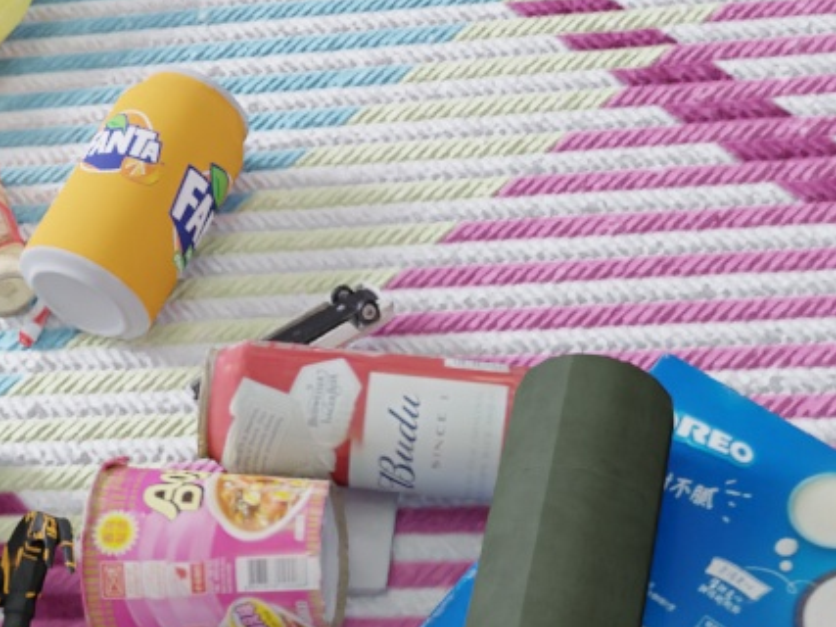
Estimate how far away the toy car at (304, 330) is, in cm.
93.0
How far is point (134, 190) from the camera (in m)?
0.943
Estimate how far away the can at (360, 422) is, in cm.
86.6
